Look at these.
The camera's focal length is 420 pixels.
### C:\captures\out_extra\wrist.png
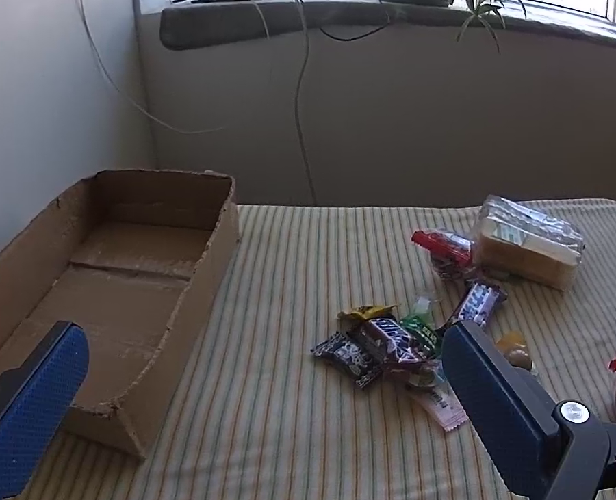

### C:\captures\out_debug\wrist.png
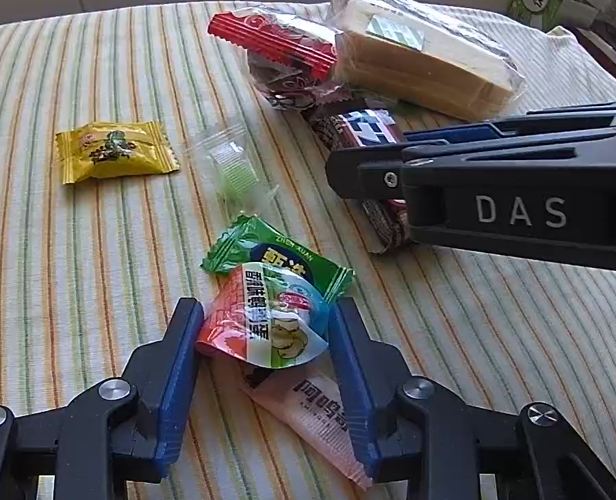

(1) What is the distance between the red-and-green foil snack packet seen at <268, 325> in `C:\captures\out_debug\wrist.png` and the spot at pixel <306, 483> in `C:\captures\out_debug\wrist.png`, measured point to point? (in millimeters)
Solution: 47 millimetres
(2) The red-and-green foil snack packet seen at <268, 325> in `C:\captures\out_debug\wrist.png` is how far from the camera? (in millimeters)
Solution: 115 millimetres
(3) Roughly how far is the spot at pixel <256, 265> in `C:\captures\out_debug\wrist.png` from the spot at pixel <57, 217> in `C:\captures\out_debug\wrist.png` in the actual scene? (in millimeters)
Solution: 75 millimetres
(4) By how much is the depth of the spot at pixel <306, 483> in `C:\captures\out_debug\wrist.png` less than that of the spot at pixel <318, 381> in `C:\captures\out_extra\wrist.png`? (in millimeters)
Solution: 177 millimetres
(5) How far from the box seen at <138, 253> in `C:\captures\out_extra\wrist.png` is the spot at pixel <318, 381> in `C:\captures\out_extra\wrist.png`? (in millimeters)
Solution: 214 millimetres
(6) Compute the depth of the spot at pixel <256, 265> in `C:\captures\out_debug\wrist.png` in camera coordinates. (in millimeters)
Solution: 129 millimetres
